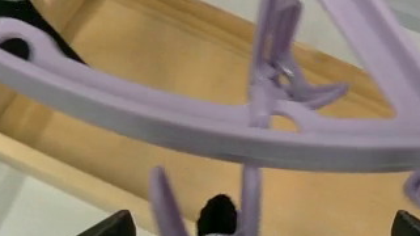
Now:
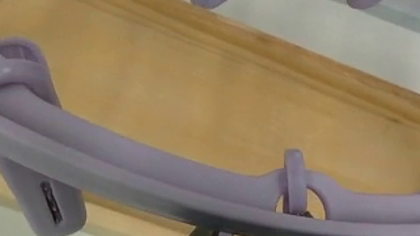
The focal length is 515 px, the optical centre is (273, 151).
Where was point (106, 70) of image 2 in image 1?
[175, 82]
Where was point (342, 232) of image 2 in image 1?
moved
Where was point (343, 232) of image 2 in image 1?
moved
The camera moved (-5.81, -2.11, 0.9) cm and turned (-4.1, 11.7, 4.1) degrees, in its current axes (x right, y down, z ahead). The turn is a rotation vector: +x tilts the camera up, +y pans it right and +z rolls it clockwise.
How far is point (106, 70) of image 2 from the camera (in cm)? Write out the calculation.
Same point in image 1: (175, 82)
Lens distortion: small
Without the rotation = (175, 82) rotated by (4.1, -11.7, -4.1) degrees = (51, 50)
Disparity in x = 51 - 106 = -55 px
Pixels from centre = 51 - 273 = -222 px
Depth = (focal length * move right - pixels from centre * move ahead) / disparity = (515 * (-5.81) - (-222) * 0.9) / (-55) = (-2992.15 - (-199.8)) / (-55) = -2792.35 / (-55) = 50.8 cm
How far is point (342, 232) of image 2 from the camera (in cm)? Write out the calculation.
Same point in image 1: it moved, so can't triangulate
Estimated depth ≈ 9.2 cm
